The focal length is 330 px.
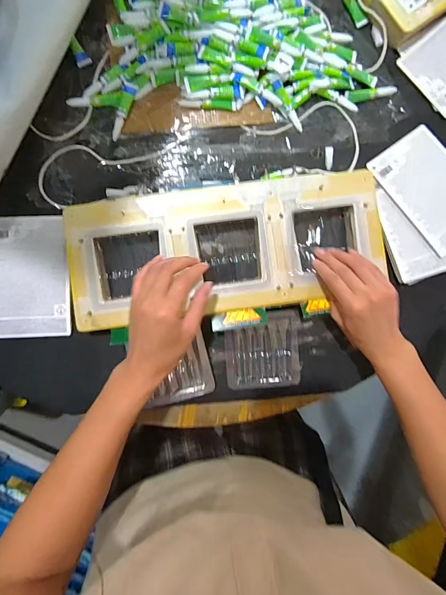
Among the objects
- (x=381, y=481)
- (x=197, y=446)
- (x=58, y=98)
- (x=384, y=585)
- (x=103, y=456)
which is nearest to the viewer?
(x=384, y=585)

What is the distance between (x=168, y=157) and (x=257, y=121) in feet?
0.47

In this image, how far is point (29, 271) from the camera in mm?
472

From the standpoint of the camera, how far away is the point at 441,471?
376mm

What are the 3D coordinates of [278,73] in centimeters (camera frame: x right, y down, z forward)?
(7.8, -31.9, 41.9)

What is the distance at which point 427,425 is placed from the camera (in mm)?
390

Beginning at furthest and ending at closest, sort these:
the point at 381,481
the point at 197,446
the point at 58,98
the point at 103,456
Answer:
1. the point at 381,481
2. the point at 197,446
3. the point at 58,98
4. the point at 103,456

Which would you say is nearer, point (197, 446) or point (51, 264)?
point (51, 264)

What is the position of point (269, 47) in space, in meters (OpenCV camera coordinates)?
(0.065, -0.349, 0.408)

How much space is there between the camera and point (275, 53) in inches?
16.42

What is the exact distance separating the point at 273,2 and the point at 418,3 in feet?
0.67

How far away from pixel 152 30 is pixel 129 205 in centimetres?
24.4

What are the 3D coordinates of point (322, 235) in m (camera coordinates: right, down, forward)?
(0.137, -0.090, 0.447)

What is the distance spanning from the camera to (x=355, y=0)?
42.2cm

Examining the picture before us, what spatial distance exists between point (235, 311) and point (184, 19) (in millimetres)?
409

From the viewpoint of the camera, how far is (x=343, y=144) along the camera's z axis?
0.46 metres

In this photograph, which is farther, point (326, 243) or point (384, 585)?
point (326, 243)

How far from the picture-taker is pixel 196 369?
1.593 feet

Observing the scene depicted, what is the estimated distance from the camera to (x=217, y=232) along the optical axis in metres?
0.47

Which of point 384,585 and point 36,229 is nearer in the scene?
point 384,585

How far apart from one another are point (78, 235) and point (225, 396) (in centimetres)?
30.6

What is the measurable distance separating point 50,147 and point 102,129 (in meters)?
0.08

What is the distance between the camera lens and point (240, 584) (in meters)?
0.27
